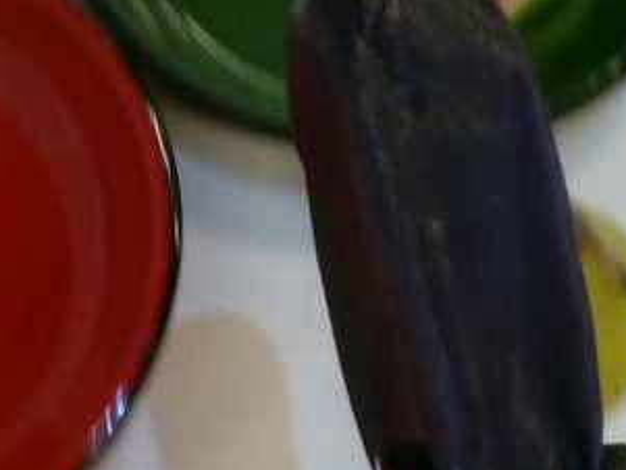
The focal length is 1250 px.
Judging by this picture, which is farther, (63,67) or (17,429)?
(63,67)

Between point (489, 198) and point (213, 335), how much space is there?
22.5 centimetres

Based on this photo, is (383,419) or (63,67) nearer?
(383,419)

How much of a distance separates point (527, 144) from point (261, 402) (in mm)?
215

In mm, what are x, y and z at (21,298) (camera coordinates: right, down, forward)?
(-91, 20, 393)

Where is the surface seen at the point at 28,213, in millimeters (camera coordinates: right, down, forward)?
(-91, -7, 403)

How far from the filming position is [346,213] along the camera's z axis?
0.598 ft

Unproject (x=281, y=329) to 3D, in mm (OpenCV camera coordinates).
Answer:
(-10, 30, 397)

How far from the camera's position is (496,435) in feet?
0.55

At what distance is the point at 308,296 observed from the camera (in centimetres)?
40.1

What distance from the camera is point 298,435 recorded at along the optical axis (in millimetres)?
382

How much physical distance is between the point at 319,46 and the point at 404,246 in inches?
1.37

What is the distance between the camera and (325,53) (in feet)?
0.61

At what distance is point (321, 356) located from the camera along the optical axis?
15.46 inches

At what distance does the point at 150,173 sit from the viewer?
15.21 inches

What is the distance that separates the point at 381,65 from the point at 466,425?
0.05 m

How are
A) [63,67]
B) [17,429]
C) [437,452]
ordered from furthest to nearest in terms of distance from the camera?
[63,67] > [17,429] > [437,452]

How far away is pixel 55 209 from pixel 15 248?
0.02 metres

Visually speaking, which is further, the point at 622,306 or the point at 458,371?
the point at 622,306

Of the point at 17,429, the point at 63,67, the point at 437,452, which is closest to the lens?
the point at 437,452

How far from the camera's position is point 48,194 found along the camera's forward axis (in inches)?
15.90

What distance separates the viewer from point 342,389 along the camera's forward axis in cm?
38.7

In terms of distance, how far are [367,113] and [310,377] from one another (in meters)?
0.22
